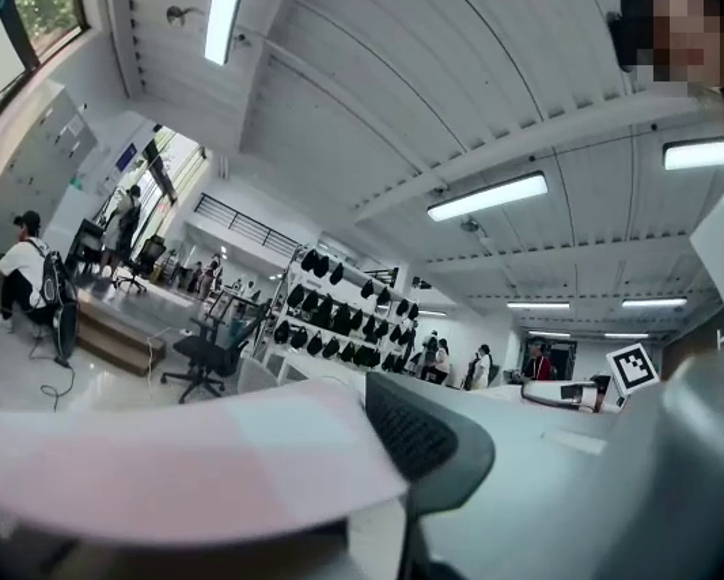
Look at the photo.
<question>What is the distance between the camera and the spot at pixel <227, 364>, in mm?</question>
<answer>1485</answer>
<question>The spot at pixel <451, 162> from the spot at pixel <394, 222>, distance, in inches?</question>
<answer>54.2</answer>
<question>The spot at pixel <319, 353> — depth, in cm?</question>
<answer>217.4</answer>
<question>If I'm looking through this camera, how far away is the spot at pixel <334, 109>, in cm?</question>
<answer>144.5</answer>
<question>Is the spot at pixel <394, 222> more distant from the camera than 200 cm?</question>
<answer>Yes</answer>
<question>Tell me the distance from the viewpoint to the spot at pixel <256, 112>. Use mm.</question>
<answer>1557</answer>
